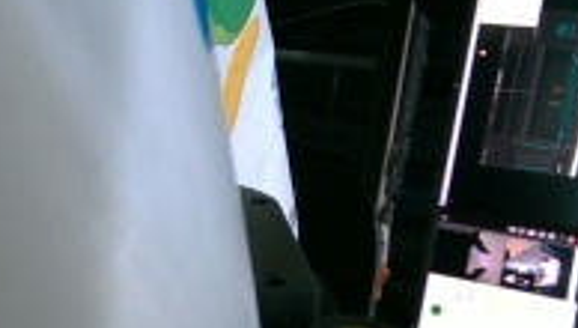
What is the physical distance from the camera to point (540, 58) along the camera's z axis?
1.719m

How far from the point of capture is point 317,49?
5.738 feet

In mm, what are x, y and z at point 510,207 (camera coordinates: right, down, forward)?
(524, 108, 1713)

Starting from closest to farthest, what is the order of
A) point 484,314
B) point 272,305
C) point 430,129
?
point 272,305, point 484,314, point 430,129

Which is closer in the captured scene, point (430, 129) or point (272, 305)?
point (272, 305)

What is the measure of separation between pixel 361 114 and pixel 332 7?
1.030 feet

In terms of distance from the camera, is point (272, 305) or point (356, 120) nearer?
point (272, 305)

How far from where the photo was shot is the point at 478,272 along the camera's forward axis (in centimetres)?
164.2

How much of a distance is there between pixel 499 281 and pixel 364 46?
0.656 m

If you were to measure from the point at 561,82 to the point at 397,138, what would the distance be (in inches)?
17.15

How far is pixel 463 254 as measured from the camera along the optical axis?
1.651 meters

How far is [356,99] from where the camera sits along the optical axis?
1.656m

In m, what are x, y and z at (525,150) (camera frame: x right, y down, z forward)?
(0.557, -0.029, 1.718)

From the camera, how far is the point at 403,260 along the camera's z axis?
1.686 m

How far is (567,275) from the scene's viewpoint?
1613 mm

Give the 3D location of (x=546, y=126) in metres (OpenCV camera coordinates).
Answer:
(0.598, -0.086, 1.709)

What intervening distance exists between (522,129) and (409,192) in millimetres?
300

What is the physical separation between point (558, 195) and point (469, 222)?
21.0 centimetres

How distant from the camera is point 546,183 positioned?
1702 millimetres

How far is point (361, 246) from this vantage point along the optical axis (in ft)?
3.939

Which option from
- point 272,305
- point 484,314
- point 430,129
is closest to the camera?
point 272,305

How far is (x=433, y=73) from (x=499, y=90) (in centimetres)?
16.3
